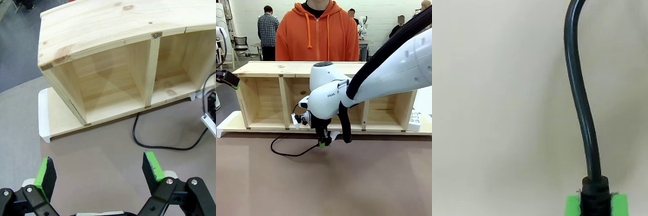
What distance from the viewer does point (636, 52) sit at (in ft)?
0.590

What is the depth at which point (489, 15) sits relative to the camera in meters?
0.183

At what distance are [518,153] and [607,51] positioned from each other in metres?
0.087

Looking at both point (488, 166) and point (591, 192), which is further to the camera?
point (488, 166)

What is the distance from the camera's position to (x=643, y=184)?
0.204 meters

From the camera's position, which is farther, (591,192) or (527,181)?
(527,181)

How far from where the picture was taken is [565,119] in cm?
19.6

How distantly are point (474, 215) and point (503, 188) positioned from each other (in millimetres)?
36

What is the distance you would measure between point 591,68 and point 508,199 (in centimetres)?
10.8

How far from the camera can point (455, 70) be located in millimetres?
195

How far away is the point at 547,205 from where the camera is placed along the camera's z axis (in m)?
0.216

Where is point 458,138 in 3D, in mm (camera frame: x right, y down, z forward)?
(-55, 20, 208)

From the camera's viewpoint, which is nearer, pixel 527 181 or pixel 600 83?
pixel 600 83

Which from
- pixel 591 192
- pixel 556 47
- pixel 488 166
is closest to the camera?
pixel 591 192

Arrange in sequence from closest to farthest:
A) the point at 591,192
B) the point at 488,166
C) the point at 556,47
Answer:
the point at 591,192 → the point at 556,47 → the point at 488,166

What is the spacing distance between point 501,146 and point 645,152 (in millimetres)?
95

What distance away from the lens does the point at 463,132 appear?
0.206 m

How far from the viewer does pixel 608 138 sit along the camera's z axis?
197 millimetres

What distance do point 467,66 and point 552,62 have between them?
0.175ft

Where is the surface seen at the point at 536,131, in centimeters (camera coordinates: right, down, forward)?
(-0.2, 1.5, 20.1)

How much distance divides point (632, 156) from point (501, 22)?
0.120 meters

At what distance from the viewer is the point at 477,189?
0.715ft

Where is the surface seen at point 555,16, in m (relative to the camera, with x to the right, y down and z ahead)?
(0.008, -0.053, 0.180)
